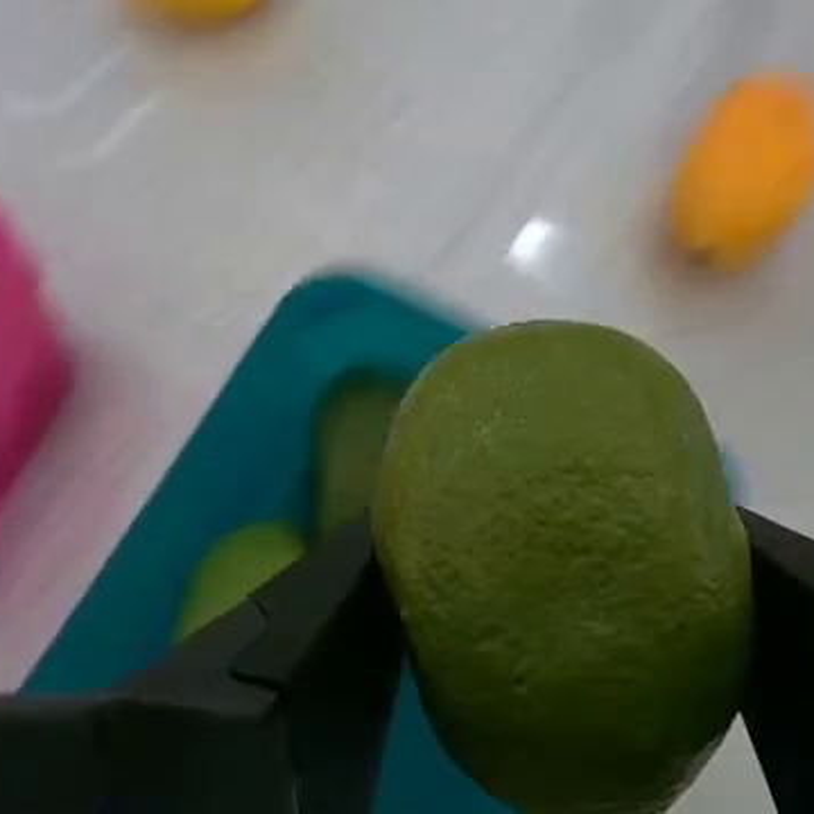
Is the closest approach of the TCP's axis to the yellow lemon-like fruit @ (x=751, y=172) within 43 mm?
no

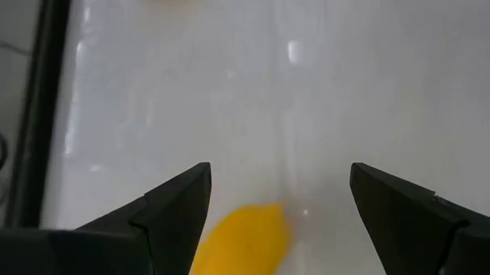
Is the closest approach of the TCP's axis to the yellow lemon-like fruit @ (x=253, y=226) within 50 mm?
no

